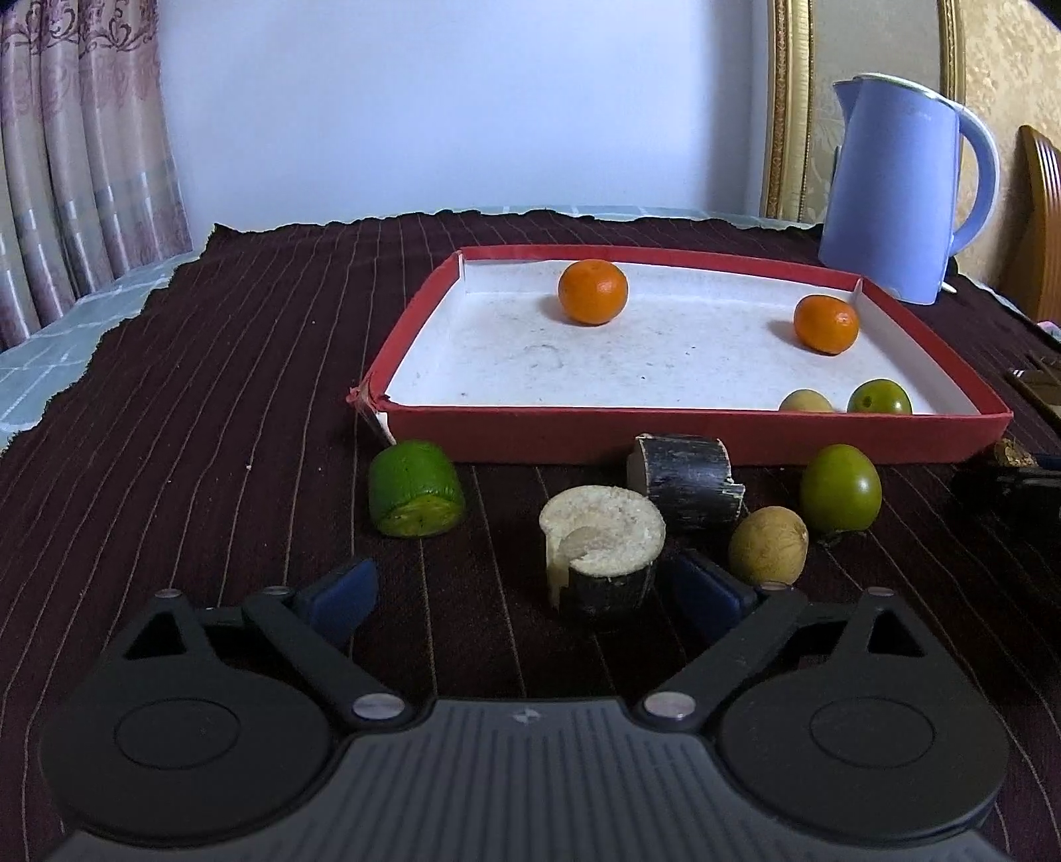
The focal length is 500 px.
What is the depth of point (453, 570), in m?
0.16
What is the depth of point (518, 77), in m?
0.69
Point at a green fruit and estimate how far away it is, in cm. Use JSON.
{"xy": [841, 483], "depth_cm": 15.3}
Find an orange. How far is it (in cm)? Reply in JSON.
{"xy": [595, 288], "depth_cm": 28.4}
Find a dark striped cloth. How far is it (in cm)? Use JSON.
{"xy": [204, 462], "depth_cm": 20.5}
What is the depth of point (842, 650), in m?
0.07
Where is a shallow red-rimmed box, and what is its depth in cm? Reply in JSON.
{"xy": [481, 369], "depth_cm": 26.0}
